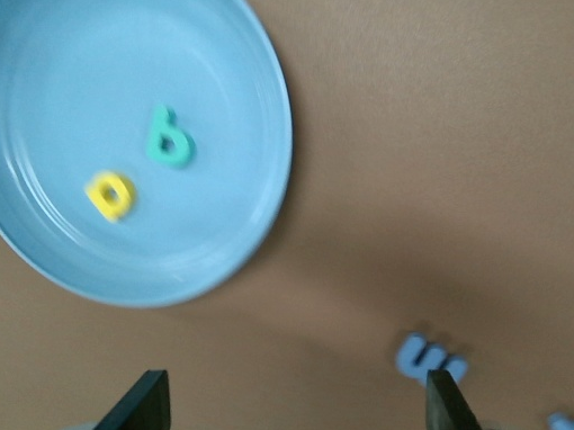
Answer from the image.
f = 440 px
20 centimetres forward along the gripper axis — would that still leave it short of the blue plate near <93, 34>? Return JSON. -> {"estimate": false}
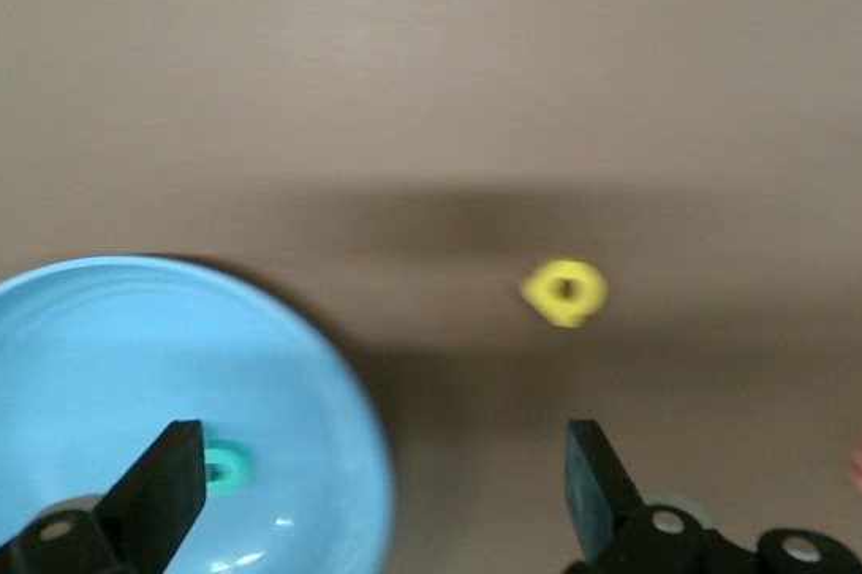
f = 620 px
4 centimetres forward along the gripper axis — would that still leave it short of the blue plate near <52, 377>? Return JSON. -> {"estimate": true}
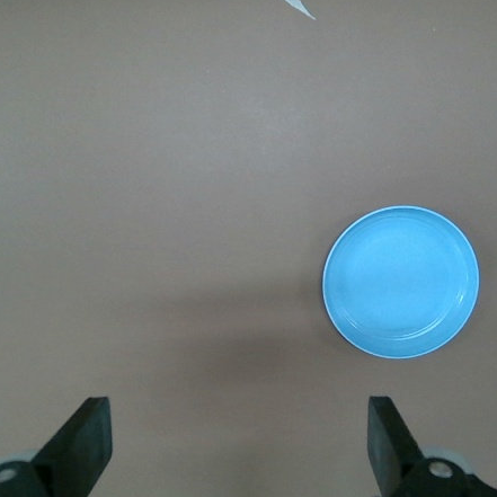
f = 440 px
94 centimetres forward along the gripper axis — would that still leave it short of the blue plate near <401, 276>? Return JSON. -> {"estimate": false}
